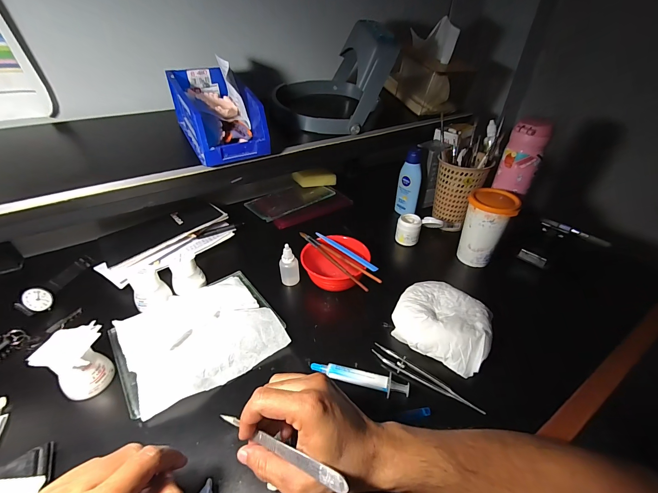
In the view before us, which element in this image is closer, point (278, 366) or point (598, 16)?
point (278, 366)

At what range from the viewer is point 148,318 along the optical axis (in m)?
0.421

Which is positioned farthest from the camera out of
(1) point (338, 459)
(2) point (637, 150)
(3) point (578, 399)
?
(2) point (637, 150)

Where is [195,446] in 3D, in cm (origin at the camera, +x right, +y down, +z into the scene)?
(-14.2, 21.3, 31.5)

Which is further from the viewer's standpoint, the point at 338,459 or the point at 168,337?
the point at 168,337

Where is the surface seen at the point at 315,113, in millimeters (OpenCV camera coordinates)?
(-31, -306, 683)

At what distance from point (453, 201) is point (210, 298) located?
1.571 ft

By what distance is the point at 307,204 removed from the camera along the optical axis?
0.686 meters

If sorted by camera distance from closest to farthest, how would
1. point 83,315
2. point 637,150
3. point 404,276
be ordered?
point 83,315
point 404,276
point 637,150

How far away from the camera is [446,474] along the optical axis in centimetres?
23.9

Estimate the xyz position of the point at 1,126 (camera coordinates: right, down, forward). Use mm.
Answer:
(-506, -186, 458)

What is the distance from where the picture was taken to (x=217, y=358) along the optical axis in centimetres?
38.2

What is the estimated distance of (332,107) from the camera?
67.7 centimetres

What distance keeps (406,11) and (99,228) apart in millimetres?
851

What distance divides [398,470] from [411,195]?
0.512 m

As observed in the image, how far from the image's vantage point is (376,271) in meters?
0.450

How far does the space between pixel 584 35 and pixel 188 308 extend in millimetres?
1107

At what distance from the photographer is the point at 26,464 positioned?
0.282m

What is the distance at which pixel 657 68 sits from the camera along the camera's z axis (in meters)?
0.636

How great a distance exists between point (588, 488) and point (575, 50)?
99.6 centimetres

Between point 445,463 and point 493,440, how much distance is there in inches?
2.15

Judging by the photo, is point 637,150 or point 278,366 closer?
point 278,366

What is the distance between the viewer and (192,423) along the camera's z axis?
1.107 ft
